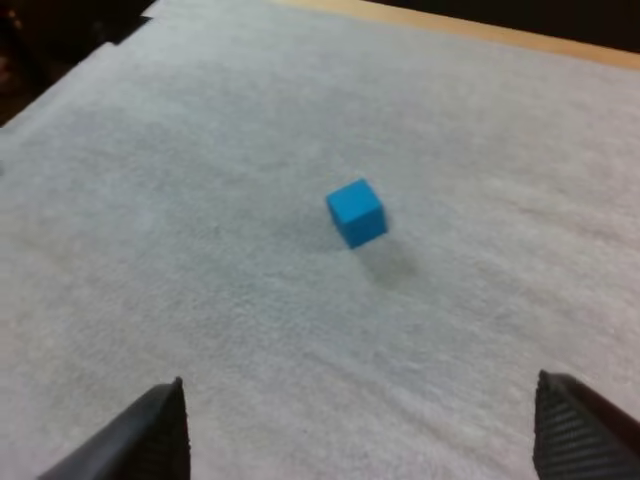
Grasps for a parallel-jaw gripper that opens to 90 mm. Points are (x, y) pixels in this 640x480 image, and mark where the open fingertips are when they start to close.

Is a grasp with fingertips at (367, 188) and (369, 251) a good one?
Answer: Yes

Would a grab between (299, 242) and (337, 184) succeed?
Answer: No

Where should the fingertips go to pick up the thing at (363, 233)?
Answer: [[328, 235], [386, 208]]

